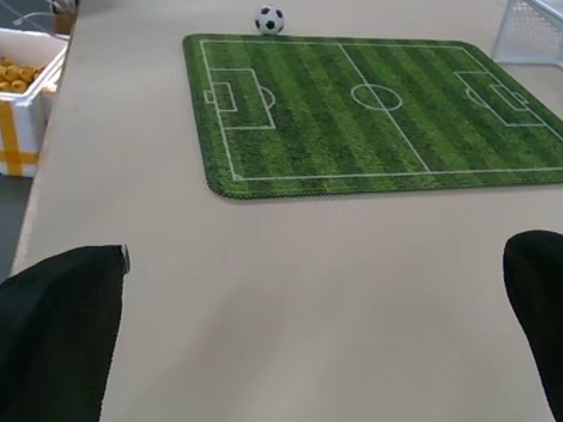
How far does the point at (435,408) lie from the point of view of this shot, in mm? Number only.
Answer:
170
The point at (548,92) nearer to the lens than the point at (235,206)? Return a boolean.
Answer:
False
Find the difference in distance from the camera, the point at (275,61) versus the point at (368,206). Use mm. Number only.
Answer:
122
